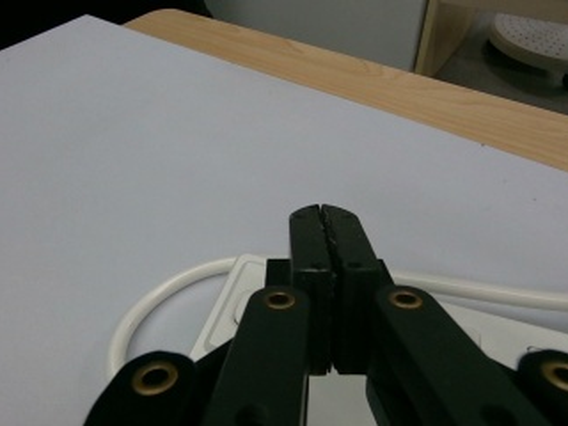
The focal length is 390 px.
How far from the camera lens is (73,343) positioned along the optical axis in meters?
0.16

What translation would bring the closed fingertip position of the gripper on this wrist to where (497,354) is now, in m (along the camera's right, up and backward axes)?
(0.059, -0.039, -0.010)

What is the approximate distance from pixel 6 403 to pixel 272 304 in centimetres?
13.7

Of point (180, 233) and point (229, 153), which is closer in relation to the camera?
point (180, 233)

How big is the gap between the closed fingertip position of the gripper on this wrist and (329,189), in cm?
10.3

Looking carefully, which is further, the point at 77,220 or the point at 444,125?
the point at 444,125

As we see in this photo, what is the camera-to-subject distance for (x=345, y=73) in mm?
339

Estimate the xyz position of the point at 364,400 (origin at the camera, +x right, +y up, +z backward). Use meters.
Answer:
(0.024, -0.056, -0.115)

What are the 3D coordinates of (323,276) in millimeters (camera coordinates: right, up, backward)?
(8, -13, -77)

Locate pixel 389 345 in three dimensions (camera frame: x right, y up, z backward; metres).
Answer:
(0.018, -0.022, -0.064)

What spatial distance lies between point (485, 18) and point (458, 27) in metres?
0.29

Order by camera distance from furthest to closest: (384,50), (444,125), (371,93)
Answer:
(384,50), (371,93), (444,125)

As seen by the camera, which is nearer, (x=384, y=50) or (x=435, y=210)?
(x=435, y=210)

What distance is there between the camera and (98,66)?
32.6 centimetres

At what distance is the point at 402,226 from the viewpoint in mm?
191

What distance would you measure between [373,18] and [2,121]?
1220 millimetres

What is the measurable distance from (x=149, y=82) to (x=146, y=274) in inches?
7.23

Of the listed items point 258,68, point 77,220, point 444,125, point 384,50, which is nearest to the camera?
point 77,220

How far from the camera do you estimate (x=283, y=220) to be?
198 mm

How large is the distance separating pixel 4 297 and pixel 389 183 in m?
0.20

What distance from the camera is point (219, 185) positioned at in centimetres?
21.9

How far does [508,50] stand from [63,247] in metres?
1.66

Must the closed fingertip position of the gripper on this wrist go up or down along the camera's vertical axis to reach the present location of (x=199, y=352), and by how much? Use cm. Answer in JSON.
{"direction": "down", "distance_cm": 3.6}

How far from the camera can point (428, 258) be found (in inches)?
7.01

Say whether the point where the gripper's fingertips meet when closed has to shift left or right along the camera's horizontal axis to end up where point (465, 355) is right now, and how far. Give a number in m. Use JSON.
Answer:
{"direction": "right", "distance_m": 0.017}

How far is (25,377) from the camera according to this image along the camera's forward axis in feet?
0.49

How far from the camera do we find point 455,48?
1.56 meters
